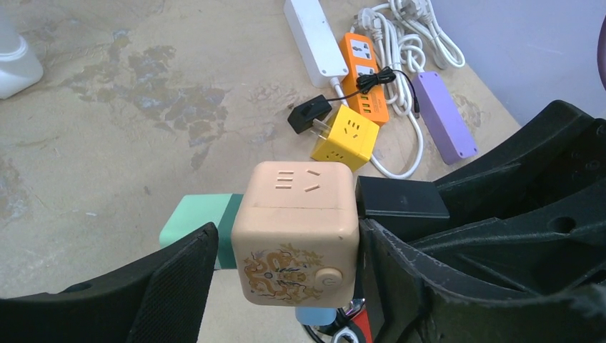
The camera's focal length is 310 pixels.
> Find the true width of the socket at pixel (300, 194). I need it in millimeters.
I'd estimate 51 mm.
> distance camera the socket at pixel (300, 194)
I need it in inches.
It's roughly 5.4 in from the lens.
